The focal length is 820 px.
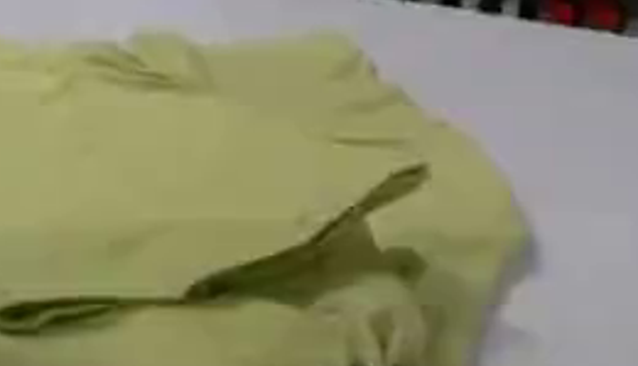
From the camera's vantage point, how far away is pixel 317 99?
1.592 feet

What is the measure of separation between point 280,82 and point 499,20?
0.790 ft

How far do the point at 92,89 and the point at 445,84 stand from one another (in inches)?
8.73

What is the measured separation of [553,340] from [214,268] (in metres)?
0.133

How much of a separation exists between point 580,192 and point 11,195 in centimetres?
27.3

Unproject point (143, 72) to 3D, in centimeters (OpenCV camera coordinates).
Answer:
(-10.1, -6.4, 48.3)

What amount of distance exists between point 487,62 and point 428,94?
84mm

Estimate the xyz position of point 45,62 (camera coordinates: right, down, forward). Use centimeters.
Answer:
(-15.7, -6.9, 47.9)

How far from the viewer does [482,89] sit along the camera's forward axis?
0.527m

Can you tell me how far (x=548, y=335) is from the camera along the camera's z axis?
1.022 feet

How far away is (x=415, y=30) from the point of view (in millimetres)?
621

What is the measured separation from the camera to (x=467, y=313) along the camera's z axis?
1.032 ft

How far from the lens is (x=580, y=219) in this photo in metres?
0.392

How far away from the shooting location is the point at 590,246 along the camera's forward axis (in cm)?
37.2

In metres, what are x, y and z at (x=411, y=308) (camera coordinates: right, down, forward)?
(0.034, 0.046, 0.295)

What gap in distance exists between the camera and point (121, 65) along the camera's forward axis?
0.485m

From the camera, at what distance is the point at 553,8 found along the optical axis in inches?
54.98
